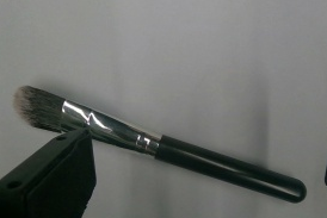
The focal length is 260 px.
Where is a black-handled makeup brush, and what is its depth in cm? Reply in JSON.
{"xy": [173, 151], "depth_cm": 12.0}
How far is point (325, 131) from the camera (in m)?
0.130
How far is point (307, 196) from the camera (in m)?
0.134
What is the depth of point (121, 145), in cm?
12.4
